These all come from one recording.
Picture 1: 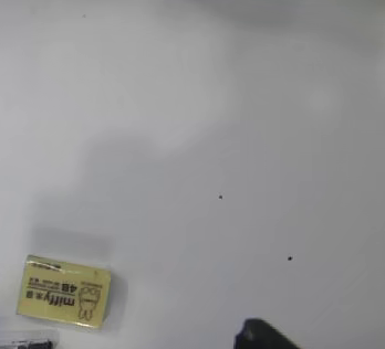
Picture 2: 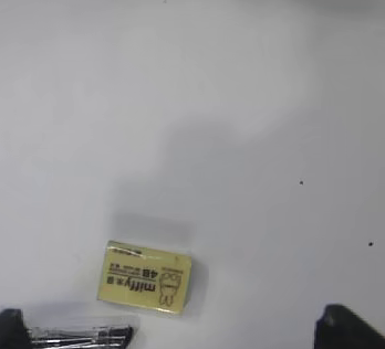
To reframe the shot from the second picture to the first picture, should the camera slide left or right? right
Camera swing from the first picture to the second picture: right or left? left
